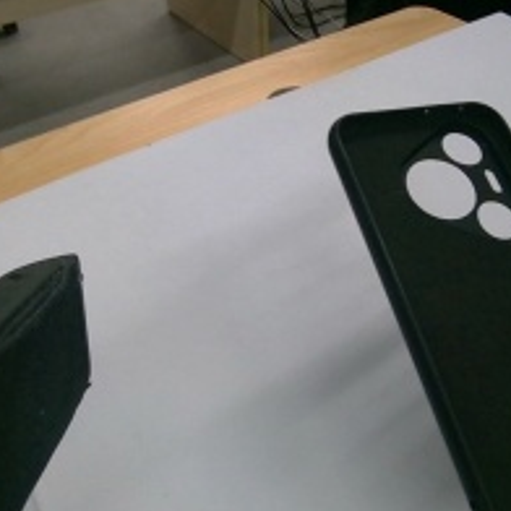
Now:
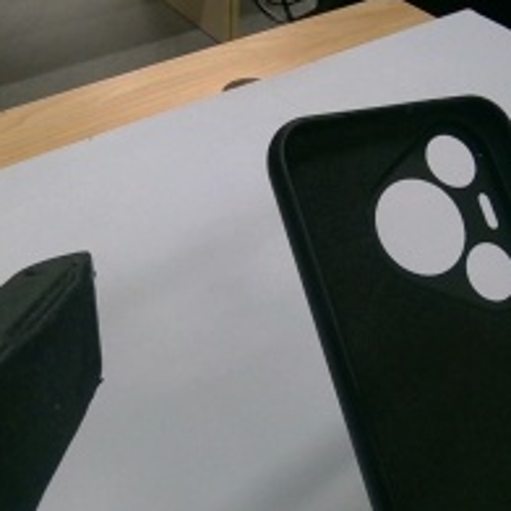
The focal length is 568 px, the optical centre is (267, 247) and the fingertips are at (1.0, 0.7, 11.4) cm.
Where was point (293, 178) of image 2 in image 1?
[347, 152]
